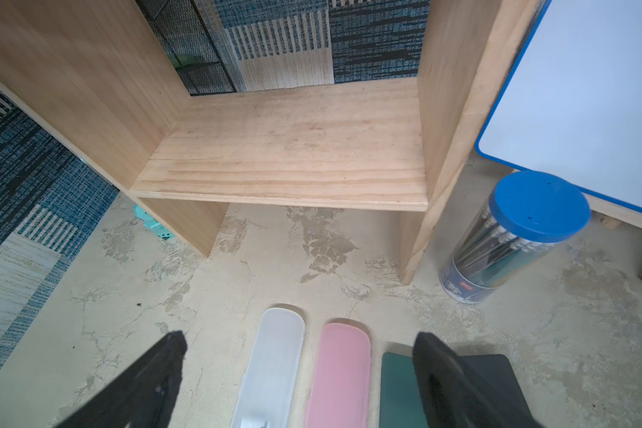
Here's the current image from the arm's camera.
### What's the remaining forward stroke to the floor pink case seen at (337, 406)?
about 12.5 cm

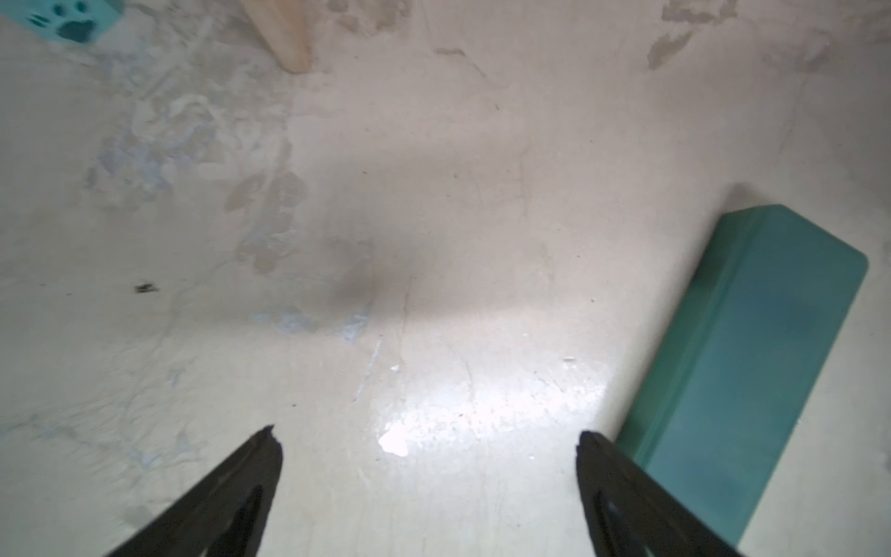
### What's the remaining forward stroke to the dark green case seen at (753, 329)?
about 8.2 cm

